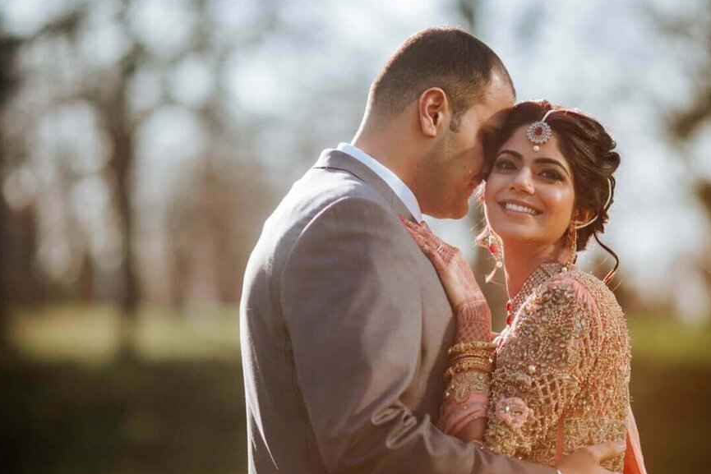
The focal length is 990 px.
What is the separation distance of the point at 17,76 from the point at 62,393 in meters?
4.51

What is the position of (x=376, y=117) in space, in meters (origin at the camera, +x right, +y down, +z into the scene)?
(0.06, -0.37, 3.06)

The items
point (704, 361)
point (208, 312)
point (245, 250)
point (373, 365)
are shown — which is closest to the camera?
point (373, 365)

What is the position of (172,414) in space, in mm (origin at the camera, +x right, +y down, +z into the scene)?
(-2275, 2204, 12201)

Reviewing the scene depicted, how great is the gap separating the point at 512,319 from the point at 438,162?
561 mm

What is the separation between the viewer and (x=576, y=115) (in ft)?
10.8

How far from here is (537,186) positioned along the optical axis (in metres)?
3.23

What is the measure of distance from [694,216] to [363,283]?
1435 cm

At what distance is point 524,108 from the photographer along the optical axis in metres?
3.28

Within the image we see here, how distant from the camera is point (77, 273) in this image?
122 feet

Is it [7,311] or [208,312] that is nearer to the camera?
[7,311]

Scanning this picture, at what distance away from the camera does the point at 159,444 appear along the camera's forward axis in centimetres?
1141

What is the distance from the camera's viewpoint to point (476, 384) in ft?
9.13

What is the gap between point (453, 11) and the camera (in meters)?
11.5

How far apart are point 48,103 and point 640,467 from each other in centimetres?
1404

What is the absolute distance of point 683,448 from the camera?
11.8m

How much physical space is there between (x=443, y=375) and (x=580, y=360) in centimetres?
43

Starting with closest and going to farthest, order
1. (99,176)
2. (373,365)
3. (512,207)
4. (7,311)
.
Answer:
(373,365)
(512,207)
(7,311)
(99,176)

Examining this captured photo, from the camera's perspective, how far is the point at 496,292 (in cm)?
1093

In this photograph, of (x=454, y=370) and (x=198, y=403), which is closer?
(x=454, y=370)

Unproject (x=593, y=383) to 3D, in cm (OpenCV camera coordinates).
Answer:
(72, 44, 301)

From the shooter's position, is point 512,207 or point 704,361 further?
point 704,361

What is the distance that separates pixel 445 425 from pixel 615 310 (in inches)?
28.0
